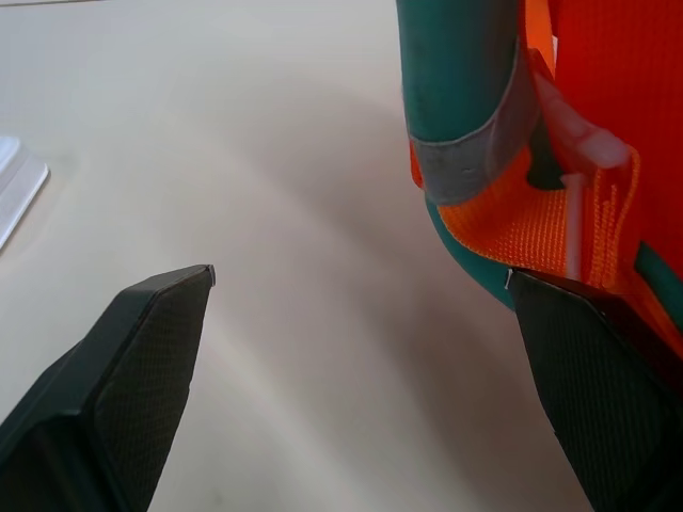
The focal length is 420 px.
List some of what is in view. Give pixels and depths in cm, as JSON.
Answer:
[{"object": "orange strap", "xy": [534, 219], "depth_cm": 9.1}]

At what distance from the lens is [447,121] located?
7.7cm

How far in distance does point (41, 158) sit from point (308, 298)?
7.00 inches

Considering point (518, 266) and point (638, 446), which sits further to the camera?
point (518, 266)

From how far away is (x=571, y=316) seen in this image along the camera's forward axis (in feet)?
0.242

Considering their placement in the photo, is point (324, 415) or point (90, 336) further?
point (324, 415)

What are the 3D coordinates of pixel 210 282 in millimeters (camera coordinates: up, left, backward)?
(-6, 30, -101)

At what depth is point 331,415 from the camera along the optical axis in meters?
0.142

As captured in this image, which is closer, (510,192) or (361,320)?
(510,192)

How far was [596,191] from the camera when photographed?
8.5cm

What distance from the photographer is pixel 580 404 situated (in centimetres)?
7.0

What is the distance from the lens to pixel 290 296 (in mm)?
173

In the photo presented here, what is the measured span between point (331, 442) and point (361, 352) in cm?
3.2

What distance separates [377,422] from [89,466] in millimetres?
98

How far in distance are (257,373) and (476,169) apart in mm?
108

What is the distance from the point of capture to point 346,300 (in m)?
0.166

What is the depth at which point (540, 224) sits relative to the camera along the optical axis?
91 millimetres

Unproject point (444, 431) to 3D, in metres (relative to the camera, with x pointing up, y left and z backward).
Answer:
(-0.055, -0.034, -0.130)
